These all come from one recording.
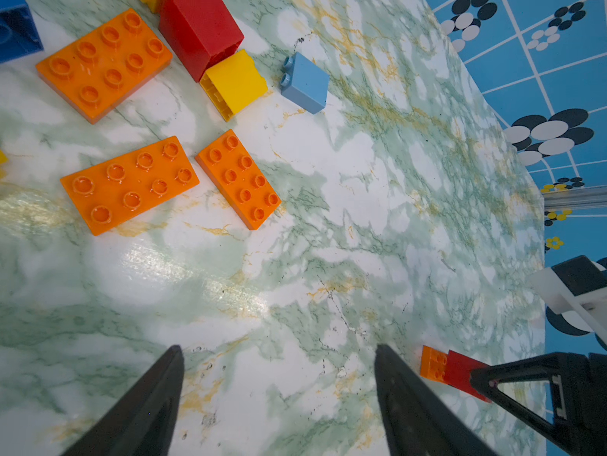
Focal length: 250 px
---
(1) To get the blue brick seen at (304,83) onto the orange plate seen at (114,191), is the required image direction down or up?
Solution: Down
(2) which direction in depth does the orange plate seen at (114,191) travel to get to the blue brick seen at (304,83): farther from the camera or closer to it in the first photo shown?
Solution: Farther
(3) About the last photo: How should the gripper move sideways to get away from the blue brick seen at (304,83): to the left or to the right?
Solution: Left
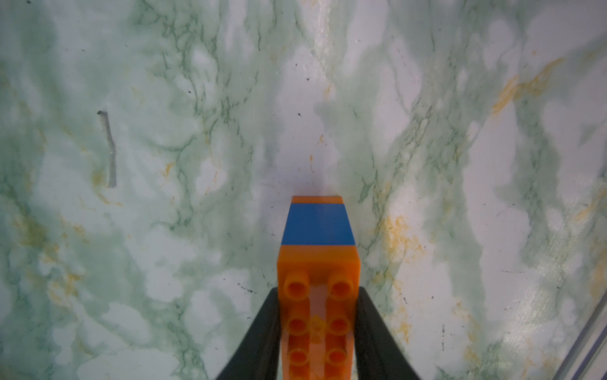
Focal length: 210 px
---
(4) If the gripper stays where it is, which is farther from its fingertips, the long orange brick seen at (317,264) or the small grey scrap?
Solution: The small grey scrap
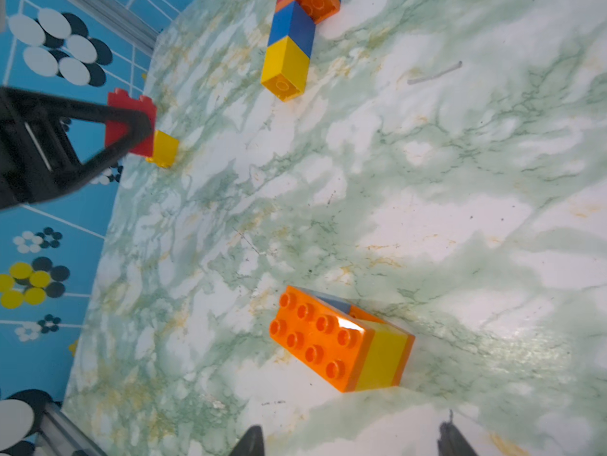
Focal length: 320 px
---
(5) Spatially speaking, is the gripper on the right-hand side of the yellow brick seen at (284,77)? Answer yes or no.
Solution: Yes
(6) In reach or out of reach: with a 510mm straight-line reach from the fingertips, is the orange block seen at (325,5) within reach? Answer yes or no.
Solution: Yes
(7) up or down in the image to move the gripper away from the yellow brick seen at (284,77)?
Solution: Down
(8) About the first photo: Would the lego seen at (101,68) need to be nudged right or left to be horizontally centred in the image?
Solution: Right
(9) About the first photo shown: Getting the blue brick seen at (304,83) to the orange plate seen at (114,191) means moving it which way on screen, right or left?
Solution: Left
